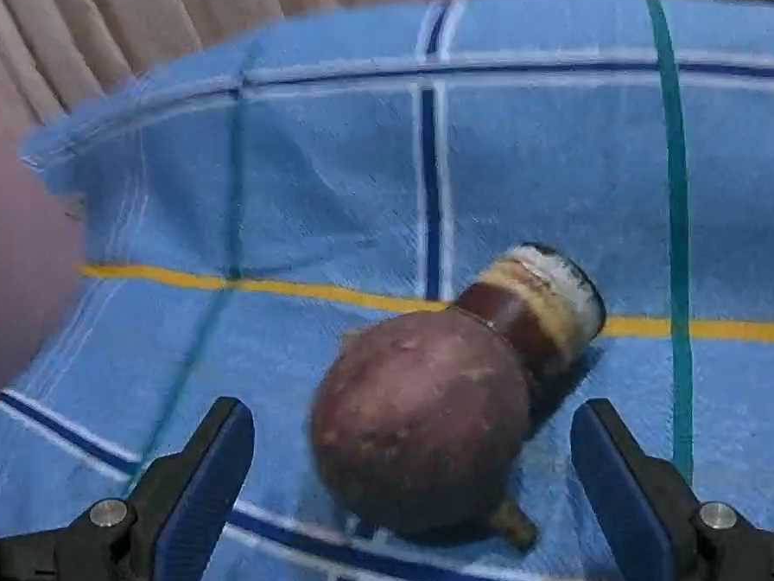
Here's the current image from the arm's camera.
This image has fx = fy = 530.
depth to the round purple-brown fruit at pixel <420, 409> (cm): 9.3
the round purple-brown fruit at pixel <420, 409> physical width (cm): 4.4
